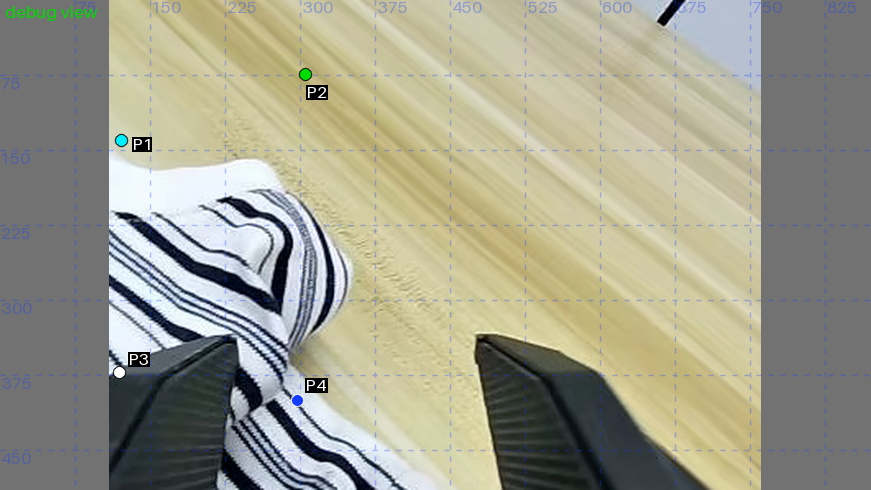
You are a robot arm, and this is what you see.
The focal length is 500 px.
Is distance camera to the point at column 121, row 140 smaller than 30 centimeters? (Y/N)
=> Y.
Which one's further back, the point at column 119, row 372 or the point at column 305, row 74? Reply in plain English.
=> The more distant is the point at column 305, row 74.
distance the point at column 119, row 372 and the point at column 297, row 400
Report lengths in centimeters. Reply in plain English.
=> About 6.3 centimeters.
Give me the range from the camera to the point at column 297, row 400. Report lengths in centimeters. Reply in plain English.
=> Estimated at 12.6 centimeters.
